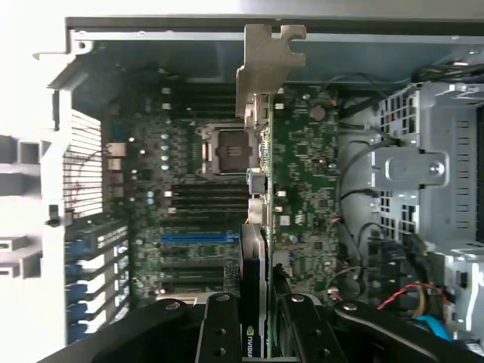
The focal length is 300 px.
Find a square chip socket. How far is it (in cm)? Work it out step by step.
Position in the image: (229, 147)
Edge pixels: (227, 123), (227, 178)
Apparent size = 178 - 123 = 55 px
Real size ≈ 7.4 cm
Depth = focal length · real size / apparent size = 300 · 7.4 / 55 = 40.4 cm
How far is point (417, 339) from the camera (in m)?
0.080
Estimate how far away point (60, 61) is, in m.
0.251
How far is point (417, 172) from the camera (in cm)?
32.9
